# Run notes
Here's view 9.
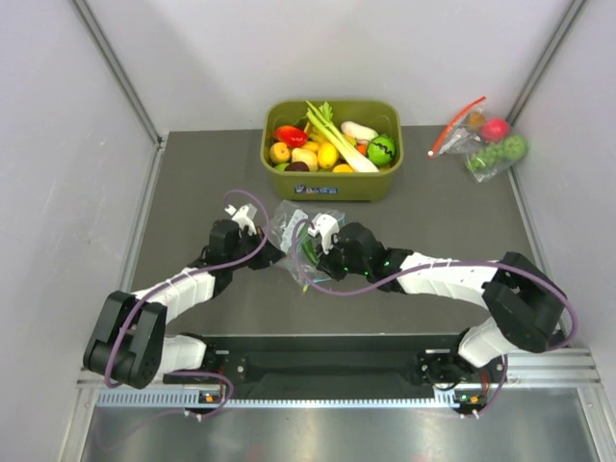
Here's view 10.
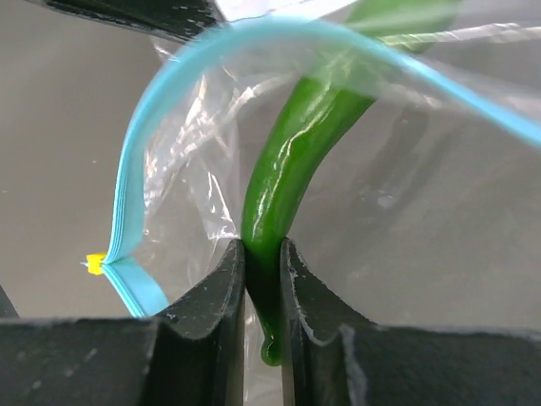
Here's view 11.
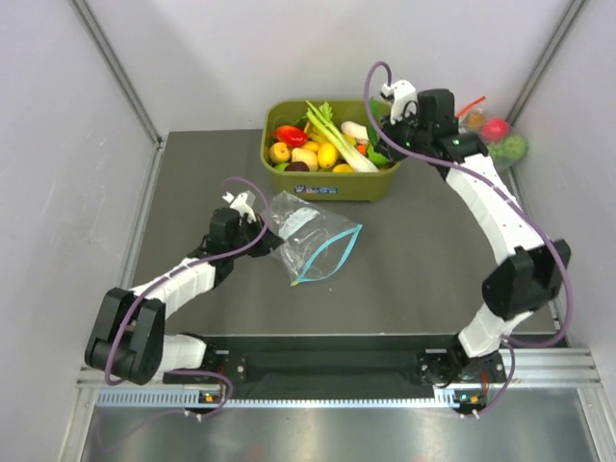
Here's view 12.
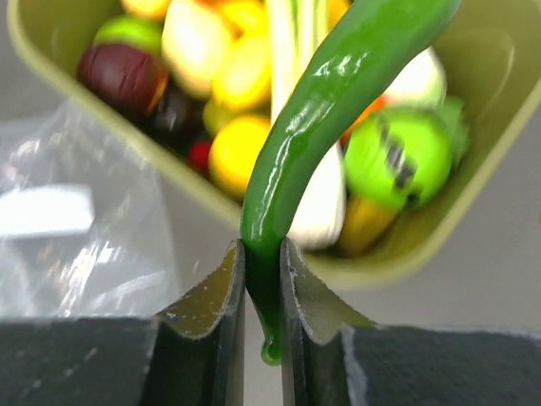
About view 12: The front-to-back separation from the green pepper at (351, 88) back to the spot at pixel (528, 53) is 15.7 centimeters.
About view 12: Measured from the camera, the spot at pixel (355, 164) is 27.6 centimeters away.
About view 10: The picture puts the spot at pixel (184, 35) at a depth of 15.9 centimeters.
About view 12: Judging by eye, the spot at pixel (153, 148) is 26.4 centimeters from the camera.
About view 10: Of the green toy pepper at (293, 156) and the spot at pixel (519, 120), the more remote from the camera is the spot at pixel (519, 120).
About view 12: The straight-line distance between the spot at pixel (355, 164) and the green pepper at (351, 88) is 16.7 centimeters.
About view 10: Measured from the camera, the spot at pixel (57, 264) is 23.0 centimeters away.
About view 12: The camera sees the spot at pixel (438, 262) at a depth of 39.5 centimeters.
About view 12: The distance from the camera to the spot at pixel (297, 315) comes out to 7.9 centimeters.
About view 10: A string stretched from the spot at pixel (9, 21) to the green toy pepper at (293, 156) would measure 24.1 centimeters.
